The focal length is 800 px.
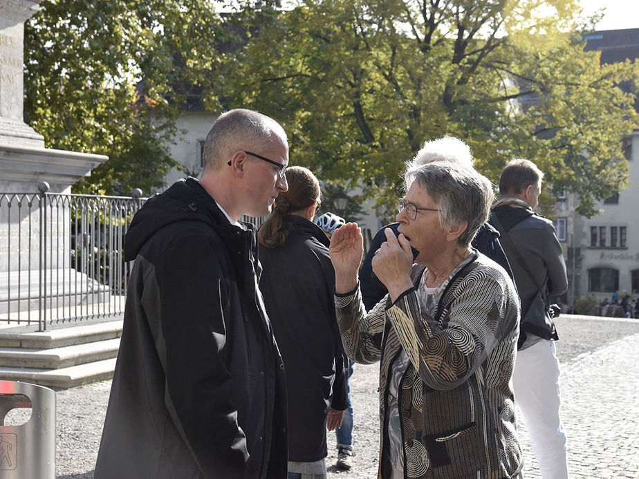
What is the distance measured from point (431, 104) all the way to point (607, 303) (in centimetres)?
3076

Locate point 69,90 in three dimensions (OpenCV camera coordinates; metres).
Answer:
(-6.25, -3.73, 20.06)

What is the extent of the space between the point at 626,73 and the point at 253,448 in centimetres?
2588

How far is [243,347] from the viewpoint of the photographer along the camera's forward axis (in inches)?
94.3

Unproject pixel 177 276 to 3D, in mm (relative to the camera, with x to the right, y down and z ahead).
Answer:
(-401, 103, 2266)

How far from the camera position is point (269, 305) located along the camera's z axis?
4.09 m

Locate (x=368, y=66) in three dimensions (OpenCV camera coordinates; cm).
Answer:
(142, -506, 2339)

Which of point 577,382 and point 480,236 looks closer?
point 480,236

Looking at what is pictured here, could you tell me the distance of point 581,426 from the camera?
780 centimetres

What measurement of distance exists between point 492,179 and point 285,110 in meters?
6.57

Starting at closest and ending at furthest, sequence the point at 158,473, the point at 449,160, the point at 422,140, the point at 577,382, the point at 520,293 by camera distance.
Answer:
the point at 158,473
the point at 449,160
the point at 520,293
the point at 577,382
the point at 422,140

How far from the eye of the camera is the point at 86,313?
10617 millimetres

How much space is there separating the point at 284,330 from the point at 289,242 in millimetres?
455

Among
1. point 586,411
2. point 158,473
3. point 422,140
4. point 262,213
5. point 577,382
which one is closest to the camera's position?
point 158,473

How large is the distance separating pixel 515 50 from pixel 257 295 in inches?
900

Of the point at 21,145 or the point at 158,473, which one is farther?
the point at 21,145

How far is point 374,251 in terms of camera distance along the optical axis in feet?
13.4

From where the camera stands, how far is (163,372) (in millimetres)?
2324

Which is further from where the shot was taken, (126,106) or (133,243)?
(126,106)

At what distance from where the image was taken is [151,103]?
89.5 ft

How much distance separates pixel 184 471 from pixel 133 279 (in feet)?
1.87

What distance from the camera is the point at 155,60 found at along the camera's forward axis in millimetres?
21062

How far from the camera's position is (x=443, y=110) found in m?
22.0
